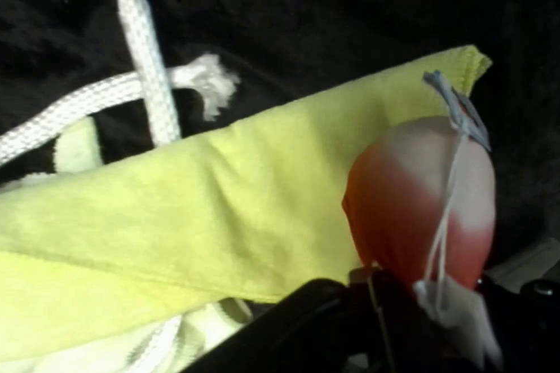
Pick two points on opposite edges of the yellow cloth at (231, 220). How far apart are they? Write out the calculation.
Physical size ≈ 8.6 cm
Edges: (205, 133), (256, 300)
Size in pixels = √((256 - 205)² + (300 - 133)²) = 175 px
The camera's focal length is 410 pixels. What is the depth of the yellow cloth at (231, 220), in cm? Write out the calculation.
Distance from the camera = focal length · physical size / size in pixels = 410 · 8.6 / 175 = 20.1 cm
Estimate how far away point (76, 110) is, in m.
0.220
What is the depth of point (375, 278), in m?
0.128
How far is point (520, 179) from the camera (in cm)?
23.1
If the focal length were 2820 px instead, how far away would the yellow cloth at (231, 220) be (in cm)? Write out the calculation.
Distance from the camera = focal length · physical size / size in pixels = 2820 · 8.6 / 175 = 138.6 cm
